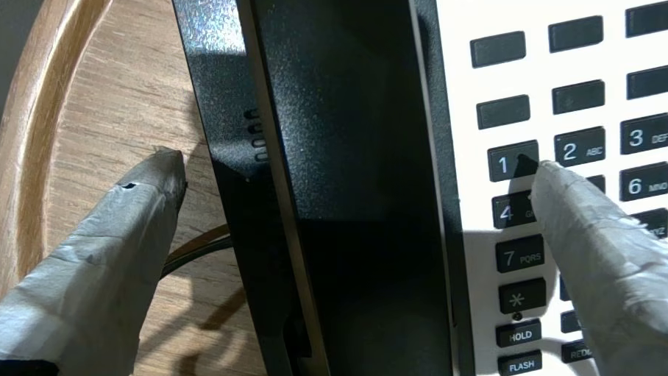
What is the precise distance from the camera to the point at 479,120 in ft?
0.445

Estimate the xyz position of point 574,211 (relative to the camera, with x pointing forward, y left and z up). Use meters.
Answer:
(0.084, -0.042, -0.004)

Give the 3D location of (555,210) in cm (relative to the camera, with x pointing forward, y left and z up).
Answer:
(9.0, -4.1, -0.4)

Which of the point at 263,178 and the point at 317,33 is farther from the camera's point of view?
the point at 263,178

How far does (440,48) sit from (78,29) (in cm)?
12.2

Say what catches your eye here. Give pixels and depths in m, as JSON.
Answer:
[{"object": "number keys", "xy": [577, 150], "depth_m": 0.140}, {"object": "phone handset", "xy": [350, 143], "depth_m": 0.103}]

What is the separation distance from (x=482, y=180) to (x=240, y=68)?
0.075 m

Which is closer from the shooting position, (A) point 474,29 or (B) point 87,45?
(A) point 474,29

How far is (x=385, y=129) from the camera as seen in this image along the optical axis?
10.4cm

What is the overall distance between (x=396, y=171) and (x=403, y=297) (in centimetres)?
3.0

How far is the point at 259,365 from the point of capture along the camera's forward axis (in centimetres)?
19.3

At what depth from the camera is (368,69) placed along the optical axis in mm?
101

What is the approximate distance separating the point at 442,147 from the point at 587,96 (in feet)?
0.140

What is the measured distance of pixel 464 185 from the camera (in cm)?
14.1

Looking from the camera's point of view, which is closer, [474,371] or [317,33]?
[317,33]

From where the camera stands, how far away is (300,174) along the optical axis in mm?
103

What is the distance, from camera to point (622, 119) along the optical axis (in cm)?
14.0

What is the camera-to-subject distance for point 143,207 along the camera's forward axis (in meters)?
0.081
